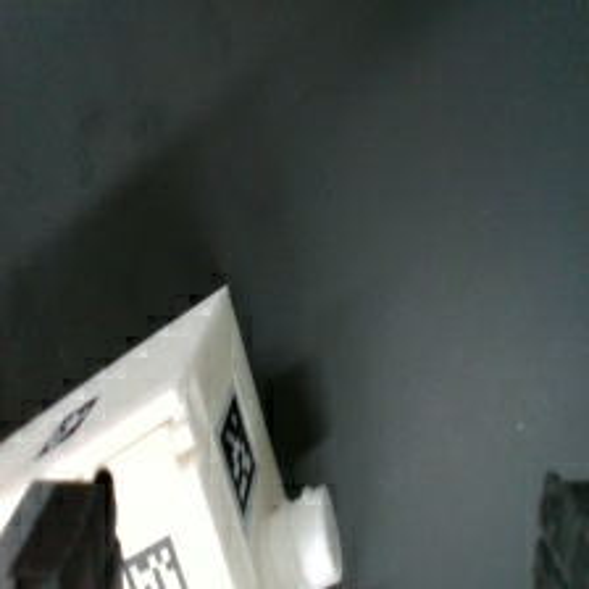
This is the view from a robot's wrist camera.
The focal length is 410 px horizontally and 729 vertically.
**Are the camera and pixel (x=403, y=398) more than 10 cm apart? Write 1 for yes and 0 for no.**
1

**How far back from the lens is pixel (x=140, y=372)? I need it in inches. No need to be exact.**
6 in

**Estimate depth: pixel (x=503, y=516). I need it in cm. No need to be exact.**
18 cm

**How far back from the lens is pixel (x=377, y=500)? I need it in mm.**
188 mm

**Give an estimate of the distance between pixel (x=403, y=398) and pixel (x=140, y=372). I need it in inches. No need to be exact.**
4 in

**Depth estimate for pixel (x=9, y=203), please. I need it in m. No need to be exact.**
0.18 m

